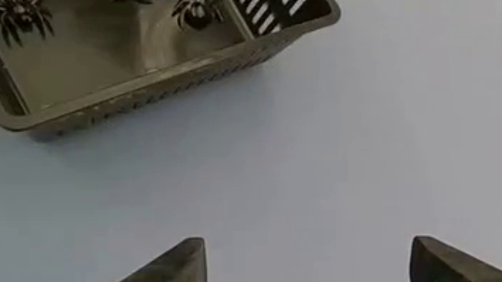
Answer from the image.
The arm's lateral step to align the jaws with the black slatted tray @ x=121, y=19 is 3 in to the left.
